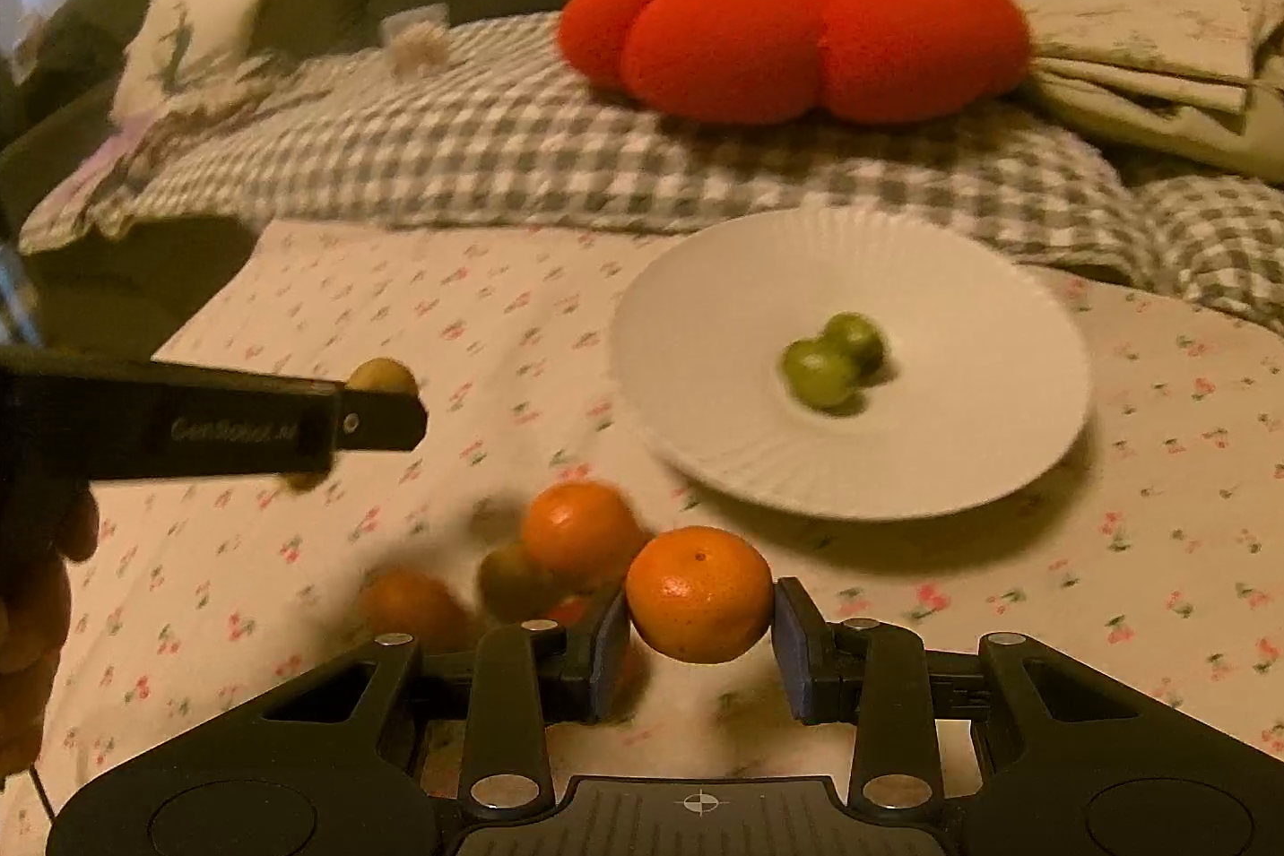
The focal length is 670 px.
Q: Give your best guess for how wide the orange at (699, 585) is.
A: Around 29 mm.
Q: Which lies at the greater depth: the orange at (699, 585) or the red pumpkin-shaped cushion?
A: The red pumpkin-shaped cushion.
Q: I want to know how far the white plate at (983, 408) is from the orange at (699, 585).
A: Around 192 mm.
